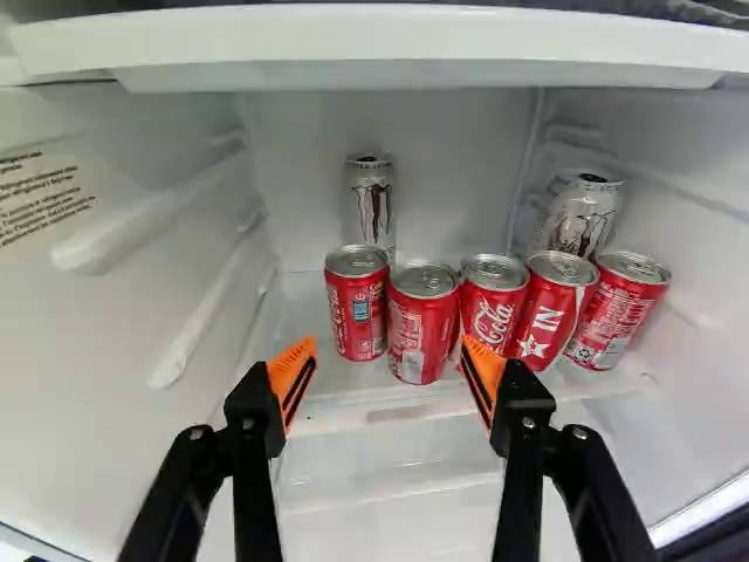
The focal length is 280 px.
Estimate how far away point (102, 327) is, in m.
0.133
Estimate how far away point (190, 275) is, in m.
0.208
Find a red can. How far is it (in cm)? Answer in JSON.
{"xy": [357, 266], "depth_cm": 23.2}
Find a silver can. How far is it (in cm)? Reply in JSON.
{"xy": [368, 213], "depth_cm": 33.9}
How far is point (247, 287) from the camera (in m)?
0.311
